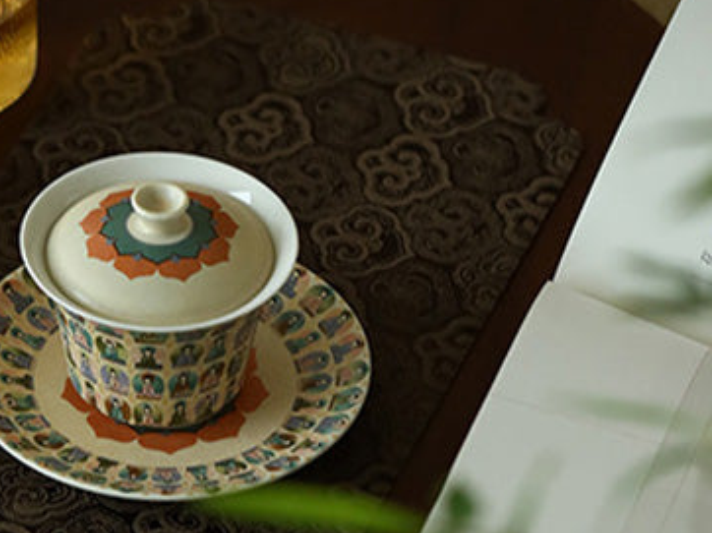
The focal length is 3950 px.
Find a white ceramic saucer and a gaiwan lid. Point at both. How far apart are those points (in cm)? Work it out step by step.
White ceramic saucer: pixel (168, 461), depth ≈ 133.3 cm
Gaiwan lid: pixel (160, 252), depth ≈ 131.5 cm
Offset in the image plane ≈ 7.0 cm
Depth offset = 133.3 - 131.5 = 1.8 cm
Distance = √(offset in the image plane² + depth offset²) = √(7.0² + 1.8²) = 7.2 cm
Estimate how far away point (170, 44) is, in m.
1.525
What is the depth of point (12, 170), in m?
1.468
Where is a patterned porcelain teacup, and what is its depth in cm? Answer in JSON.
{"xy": [158, 280], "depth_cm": 131.2}
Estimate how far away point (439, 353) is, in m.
1.386
